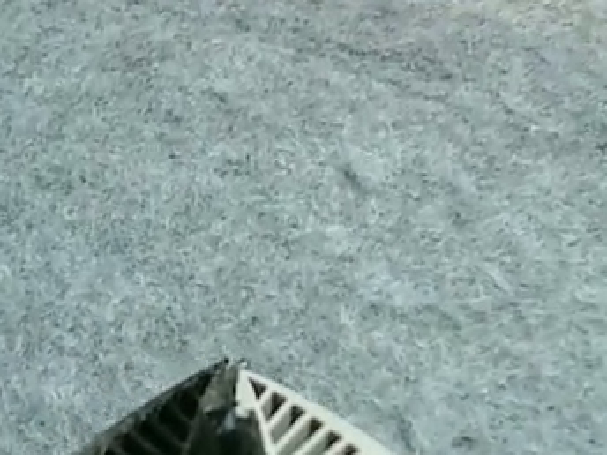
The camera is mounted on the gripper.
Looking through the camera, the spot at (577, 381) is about 170 mm away.
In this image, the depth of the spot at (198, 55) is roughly 233 mm.
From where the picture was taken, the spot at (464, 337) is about 179 mm away.
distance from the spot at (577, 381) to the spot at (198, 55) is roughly 137 mm
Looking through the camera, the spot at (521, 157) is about 200 mm away.
